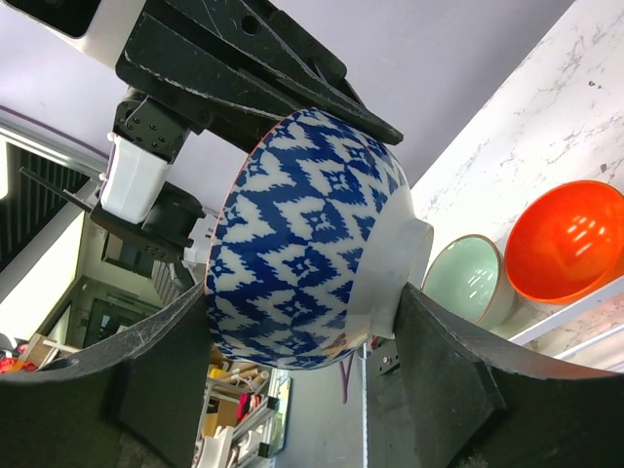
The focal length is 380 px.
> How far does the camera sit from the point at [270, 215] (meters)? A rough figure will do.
About 0.11 meters from the camera.
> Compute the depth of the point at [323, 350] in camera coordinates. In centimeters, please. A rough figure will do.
I'd say 13 centimeters.
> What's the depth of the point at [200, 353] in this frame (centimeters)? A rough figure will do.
I'd say 11 centimeters.
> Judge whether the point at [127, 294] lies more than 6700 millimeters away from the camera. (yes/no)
no
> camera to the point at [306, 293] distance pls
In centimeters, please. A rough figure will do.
12 centimeters.
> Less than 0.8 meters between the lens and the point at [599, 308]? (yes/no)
yes
